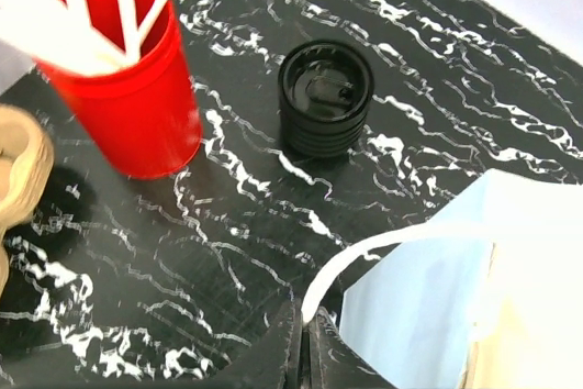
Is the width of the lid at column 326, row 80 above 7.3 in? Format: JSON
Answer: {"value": false}
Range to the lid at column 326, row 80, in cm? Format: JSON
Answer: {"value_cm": 41.4}
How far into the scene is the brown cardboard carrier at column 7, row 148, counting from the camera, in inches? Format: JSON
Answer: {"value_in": 15.3}
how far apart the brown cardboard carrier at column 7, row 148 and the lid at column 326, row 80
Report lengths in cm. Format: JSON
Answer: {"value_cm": 30.4}
